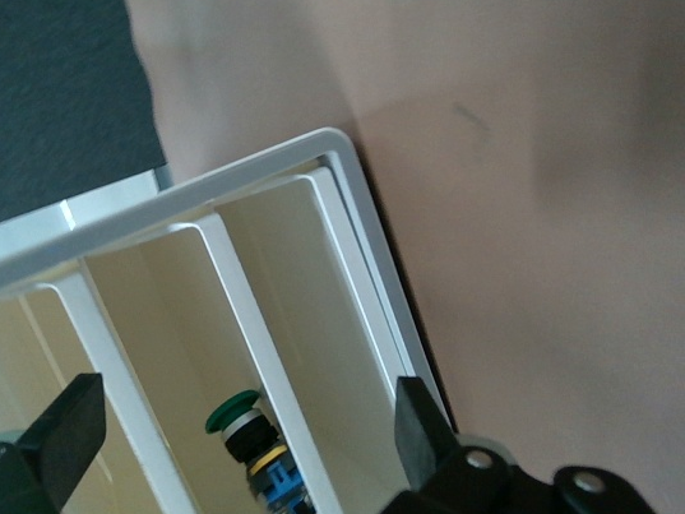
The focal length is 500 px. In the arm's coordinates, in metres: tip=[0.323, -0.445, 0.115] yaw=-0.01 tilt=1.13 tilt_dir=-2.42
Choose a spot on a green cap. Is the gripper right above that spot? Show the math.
Green cap: pixel (235, 407)
Going straight down, the gripper lands at: (491, 253)
Error right in the picture ≈ -0.066 m
Error up in the picture ≈ -0.136 m
Picture right, in the arm's axes = (cos(yaw), sin(yaw)) = (cos(-0.01), sin(-0.01)) = (1.000, -0.010)
Picture up, in the arm's axes = (-sin(yaw), cos(yaw)) = (0.010, 1.000)
Move = error right · picture right + error up · picture up = -0.066 · (1.000, -0.010) + (-0.136) · (0.010, 1.000) = (-0.067, -0.135) m
Target = tip + move = (0.323, -0.445) + (-0.067, -0.135) = (0.256, -0.580) m
Distance to move = √((-0.067)² + (-0.135)²) = 0.151 m
Lined up (within 0.02 m)? 0.151 ≥ 0.02, so no
